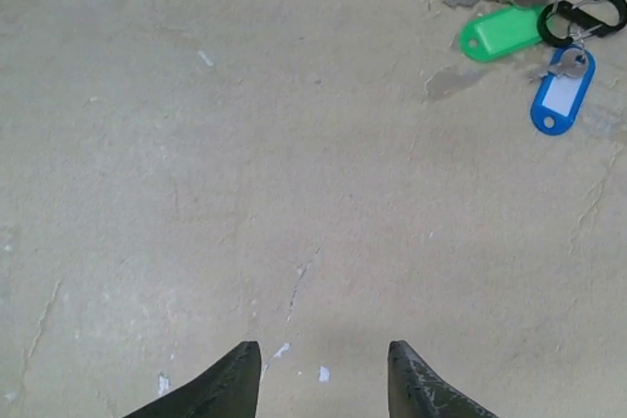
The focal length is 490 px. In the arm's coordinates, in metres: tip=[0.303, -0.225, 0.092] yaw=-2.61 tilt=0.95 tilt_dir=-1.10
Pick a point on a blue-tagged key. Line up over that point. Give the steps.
Blue-tagged key: at (561, 96)
Where the gripper would land: (316, 344)
Error right in the image ~ 0.119 m
Error up in the image ~ 0.120 m
Image right, in the arm's axes = (cos(yaw), sin(yaw)) = (cos(-2.61), sin(-2.61)) = (-0.862, -0.507)
Image up, in the arm's axes = (-sin(yaw), cos(yaw)) = (0.507, -0.862)
Move = error right * image right + error up * image up = 0.119 * (-0.862, -0.507) + 0.120 * (0.507, -0.862) = (-0.042, -0.164) m
New position = tip + move = (0.303, -0.225) + (-0.042, -0.164) = (0.261, -0.389) m
Distance to move = sqrt((-0.042)**2 + (-0.164)**2) = 0.169 m
Lined up already (within 0.02 m)? 0.169 >= 0.02, so no
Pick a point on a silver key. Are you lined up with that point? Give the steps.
Silver key: at (572, 65)
Where the gripper would land: (316, 344)
Error right in the image ~ 0.125 m
Error up in the image ~ 0.136 m
Image right, in the arm's axes = (cos(yaw), sin(yaw)) = (cos(-2.61), sin(-2.61)) = (-0.862, -0.507)
Image up, in the arm's axes = (-sin(yaw), cos(yaw)) = (0.507, -0.862)
Move = error right * image right + error up * image up = 0.125 * (-0.862, -0.507) + 0.136 * (0.507, -0.862) = (-0.039, -0.181) m
New position = tip + move = (0.303, -0.225) + (-0.039, -0.181) = (0.264, -0.406) m
Distance to move = sqrt((-0.039)**2 + (-0.181)**2) = 0.185 m
Lined up (within 0.02 m)? 0.185 >= 0.02, so no
